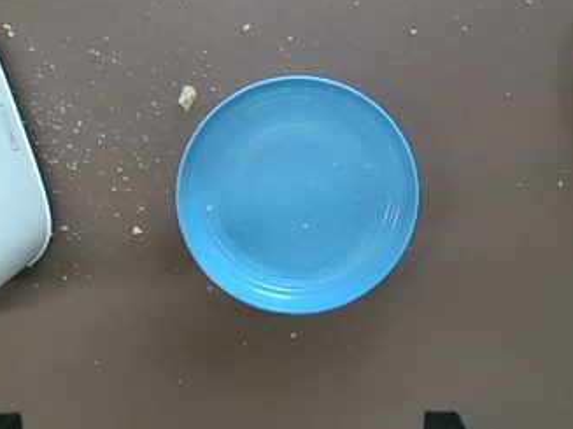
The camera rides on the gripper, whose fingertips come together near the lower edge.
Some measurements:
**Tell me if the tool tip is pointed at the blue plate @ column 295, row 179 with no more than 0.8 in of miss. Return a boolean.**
False

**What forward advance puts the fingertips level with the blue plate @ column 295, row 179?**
Around 16.1 in.

